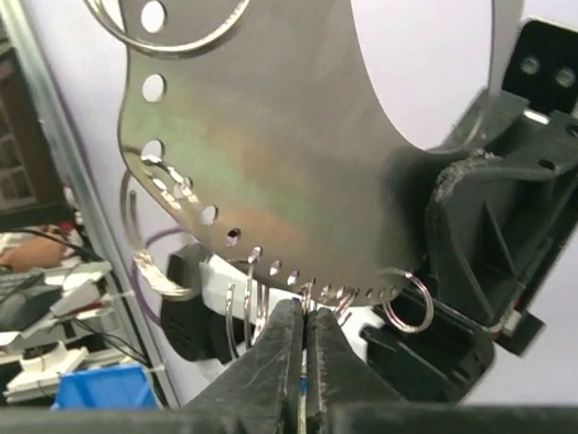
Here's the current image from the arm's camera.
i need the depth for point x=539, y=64 26.5 cm or so.
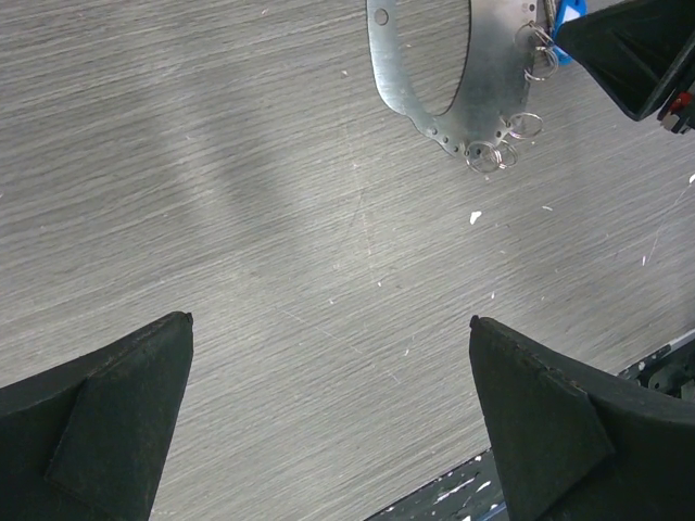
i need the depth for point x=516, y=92 31.6 cm or so.
